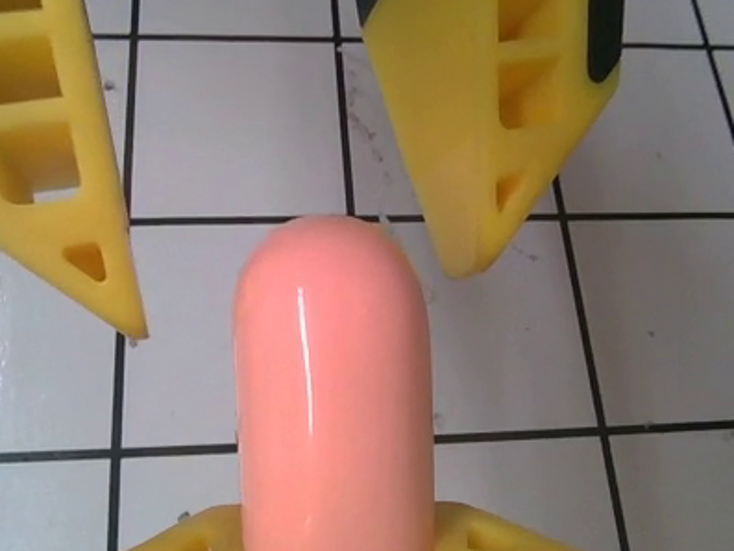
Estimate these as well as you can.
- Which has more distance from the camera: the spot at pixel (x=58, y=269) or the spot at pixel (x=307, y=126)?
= spot at pixel (x=307, y=126)
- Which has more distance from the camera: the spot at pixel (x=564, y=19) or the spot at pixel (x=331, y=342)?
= spot at pixel (x=564, y=19)
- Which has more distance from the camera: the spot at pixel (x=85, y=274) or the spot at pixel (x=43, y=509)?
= spot at pixel (x=43, y=509)
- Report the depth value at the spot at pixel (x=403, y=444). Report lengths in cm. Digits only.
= 7.3
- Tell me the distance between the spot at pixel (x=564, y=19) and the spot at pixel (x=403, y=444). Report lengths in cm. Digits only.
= 7.0
